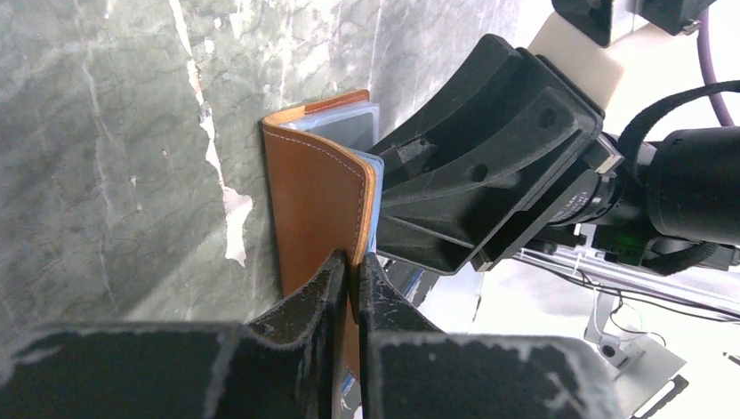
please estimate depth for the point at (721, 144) I'd say 6.7 inches.
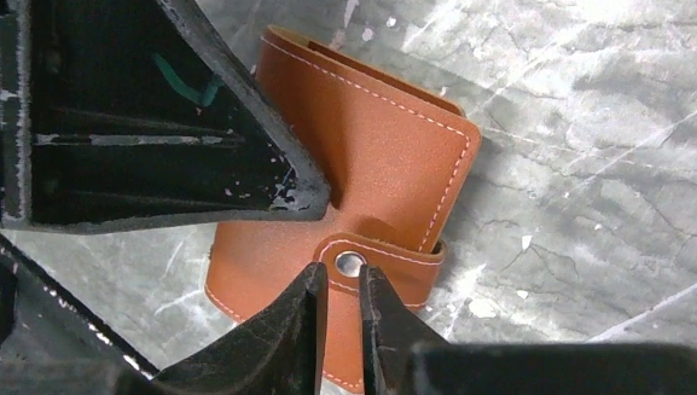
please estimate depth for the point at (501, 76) I'd say 6.0 inches.
